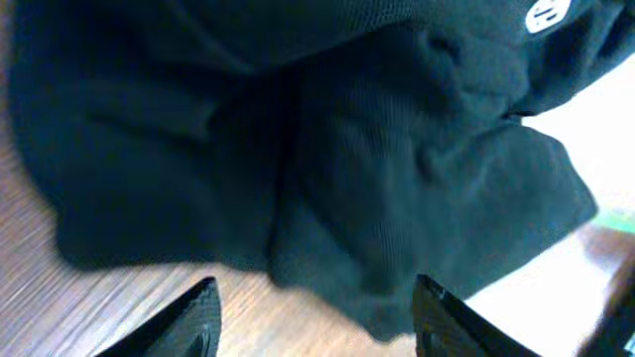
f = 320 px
**Which direction along the image's vertical axis must the gripper shift to point at the black fabric at x=216, y=164?**
up

**How much approach distance remains between the fingertips and the black fabric at x=216, y=164?**
3.6 centimeters

**Quick one: is the black fabric at x=216, y=164 leftward of the tool tip? True or false?**
true

